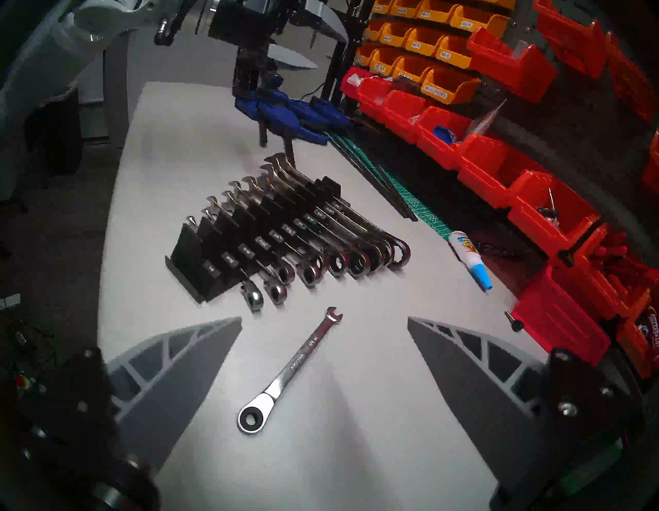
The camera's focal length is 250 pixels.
farther from viewpoint pixel x=379, y=406 vs pixel x=233, y=461 - pixel x=379, y=406
pixel x=444, y=251 to pixel x=379, y=406 straight line - 10.5 in
pixel x=190, y=93 distance from pixel x=233, y=461 - 29.8 in
farther from viewpoint pixel x=417, y=96 vs pixel x=85, y=159 - pixel x=85, y=159
